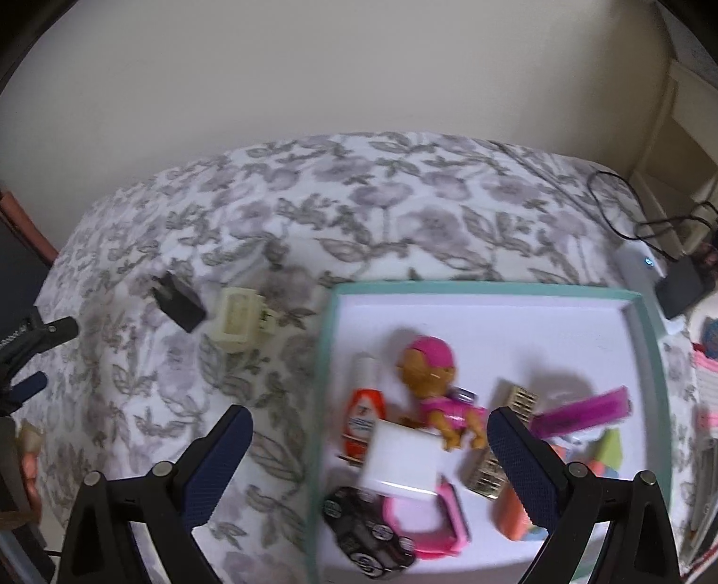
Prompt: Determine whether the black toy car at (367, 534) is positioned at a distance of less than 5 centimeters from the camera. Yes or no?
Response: no

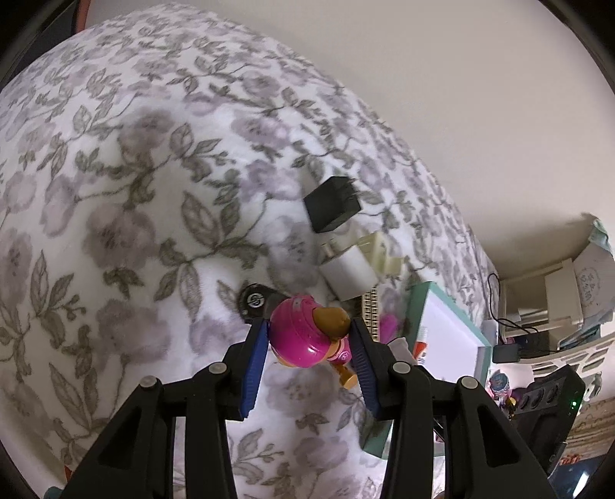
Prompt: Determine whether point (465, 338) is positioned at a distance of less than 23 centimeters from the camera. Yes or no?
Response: no

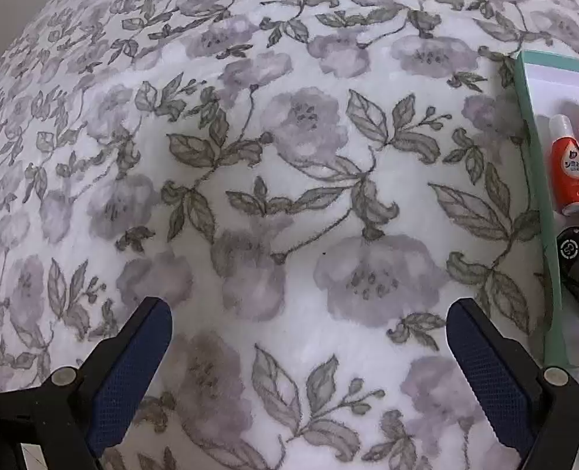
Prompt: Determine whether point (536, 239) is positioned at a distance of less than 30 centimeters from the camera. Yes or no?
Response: yes

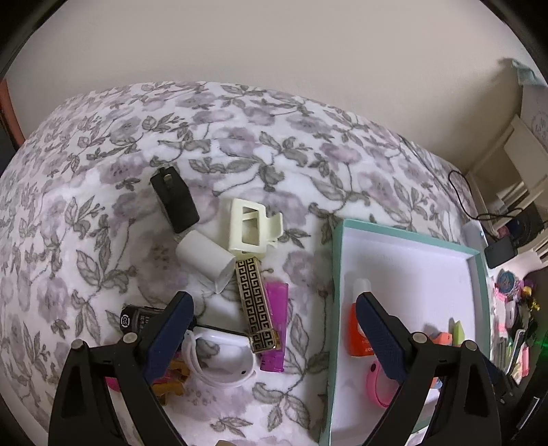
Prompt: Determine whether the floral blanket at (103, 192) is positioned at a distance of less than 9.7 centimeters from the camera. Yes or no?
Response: no

